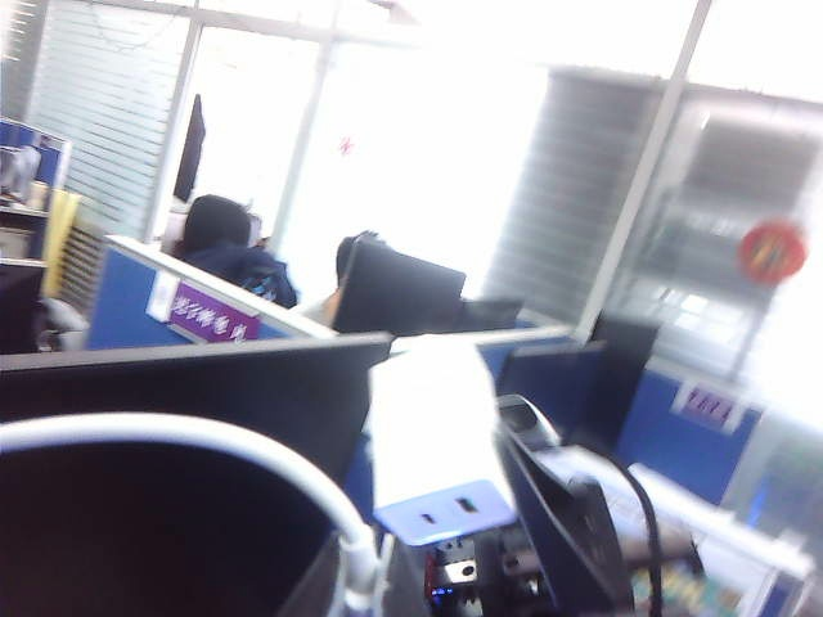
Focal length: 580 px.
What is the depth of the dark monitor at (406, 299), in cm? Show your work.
Real size ≈ 27.9 cm
Edge pixels: (344, 283), (456, 312)
Size in the image = sqrt((456 - 344)^2 + (312 - 283)^2) = 116 px
Depth = focal length * real size / size in the image = 580 * 27.9 / 116 = 139.5 cm
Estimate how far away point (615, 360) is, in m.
1.605
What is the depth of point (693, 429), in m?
1.682
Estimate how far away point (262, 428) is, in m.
0.469
